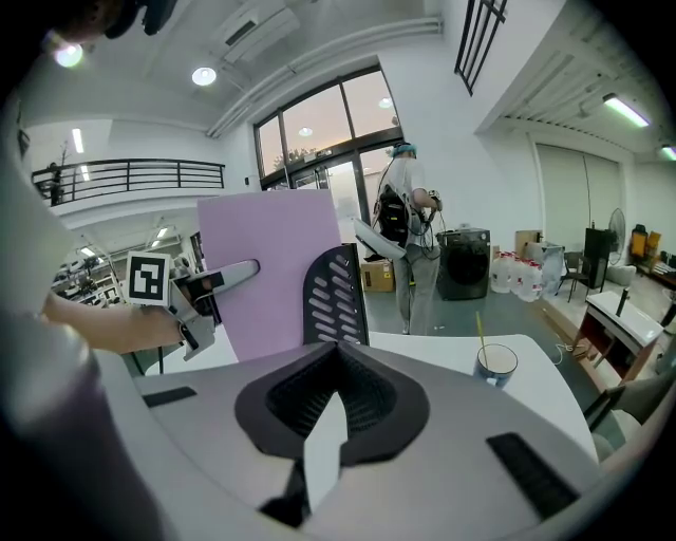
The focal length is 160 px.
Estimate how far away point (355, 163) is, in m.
2.883
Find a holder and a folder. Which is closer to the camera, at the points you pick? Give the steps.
Holder: at (336, 296), depth ≈ 27.8 cm
Folder: at (268, 276), depth ≈ 25.1 cm
Compare the depths: 25.1 < 27.8
Answer: folder
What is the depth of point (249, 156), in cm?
346.0
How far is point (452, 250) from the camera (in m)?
1.677
